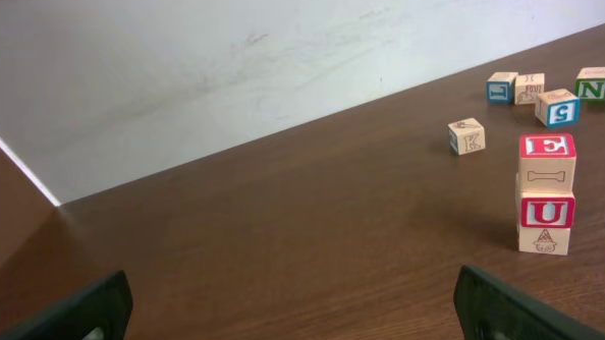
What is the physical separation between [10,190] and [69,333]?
2.405 ft

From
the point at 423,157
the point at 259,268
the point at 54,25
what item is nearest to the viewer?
the point at 259,268

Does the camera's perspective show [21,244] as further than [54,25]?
Yes

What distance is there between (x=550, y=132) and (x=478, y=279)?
383 mm

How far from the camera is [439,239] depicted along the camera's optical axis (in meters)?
0.304

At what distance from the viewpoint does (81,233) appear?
55.0 centimetres

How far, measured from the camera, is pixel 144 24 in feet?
1.734

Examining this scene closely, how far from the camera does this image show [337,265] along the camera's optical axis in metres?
0.317

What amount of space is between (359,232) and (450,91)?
1.097 ft

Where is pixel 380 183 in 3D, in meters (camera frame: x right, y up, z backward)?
(0.093, -0.017, -0.401)

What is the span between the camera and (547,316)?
66 millimetres

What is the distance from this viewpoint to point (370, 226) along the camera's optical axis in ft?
1.138

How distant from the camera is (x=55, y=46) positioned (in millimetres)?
537

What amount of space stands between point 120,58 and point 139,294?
0.397 m

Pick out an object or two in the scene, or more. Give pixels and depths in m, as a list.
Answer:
- desk (274, 250): 0.362 m
- pale wall (223, 65): 0.566 m
- stacked blocks (546, 194): 0.234 m

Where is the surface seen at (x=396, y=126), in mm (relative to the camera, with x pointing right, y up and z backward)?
(143, 66, -505)

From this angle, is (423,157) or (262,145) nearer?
(423,157)

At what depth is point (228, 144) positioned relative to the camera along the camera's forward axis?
639 mm
